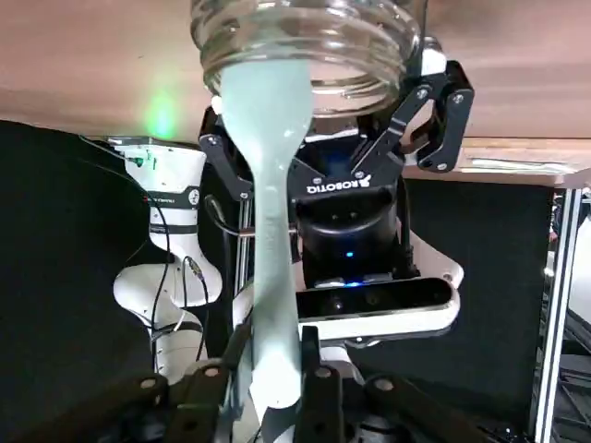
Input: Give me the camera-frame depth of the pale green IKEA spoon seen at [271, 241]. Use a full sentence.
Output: From the lens, the pale green IKEA spoon seen at [271, 241] is about 14.4 centimeters away.
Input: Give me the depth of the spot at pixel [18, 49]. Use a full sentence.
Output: From the lens, the spot at pixel [18, 49] is about 29.4 centimeters away.
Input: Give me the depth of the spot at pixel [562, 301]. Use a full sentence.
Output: From the lens, the spot at pixel [562, 301] is about 109.4 centimeters away.
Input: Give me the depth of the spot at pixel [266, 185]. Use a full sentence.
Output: From the lens, the spot at pixel [266, 185] is about 14.3 centimeters away.
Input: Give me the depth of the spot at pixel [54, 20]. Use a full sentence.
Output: From the lens, the spot at pixel [54, 20] is about 23.9 centimeters away.
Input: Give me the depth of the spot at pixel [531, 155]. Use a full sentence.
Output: From the lens, the spot at pixel [531, 155] is about 52.7 centimeters away.
